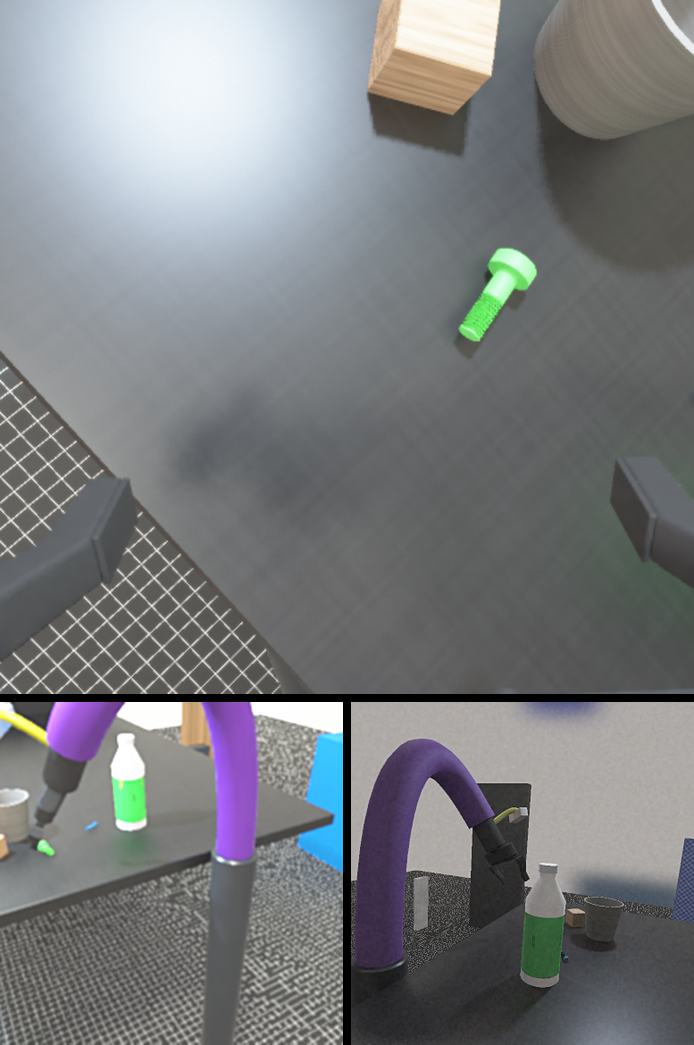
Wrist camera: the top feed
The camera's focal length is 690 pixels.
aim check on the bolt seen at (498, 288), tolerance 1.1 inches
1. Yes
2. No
2
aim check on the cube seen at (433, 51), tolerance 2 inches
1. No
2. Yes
1
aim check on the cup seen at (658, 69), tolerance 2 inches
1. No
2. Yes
1
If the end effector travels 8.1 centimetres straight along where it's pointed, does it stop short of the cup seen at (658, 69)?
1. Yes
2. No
1
